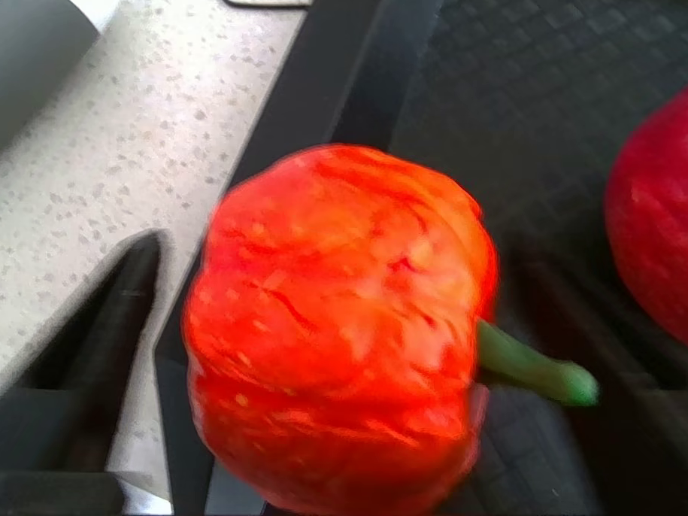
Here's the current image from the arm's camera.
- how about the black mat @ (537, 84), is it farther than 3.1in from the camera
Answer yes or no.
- Yes.
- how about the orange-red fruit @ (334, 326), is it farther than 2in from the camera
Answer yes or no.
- Yes.
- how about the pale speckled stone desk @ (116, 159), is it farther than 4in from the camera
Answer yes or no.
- Yes.
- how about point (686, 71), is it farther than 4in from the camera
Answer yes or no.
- Yes.
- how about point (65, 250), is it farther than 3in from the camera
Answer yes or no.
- Yes.
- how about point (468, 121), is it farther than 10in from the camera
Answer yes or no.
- No.
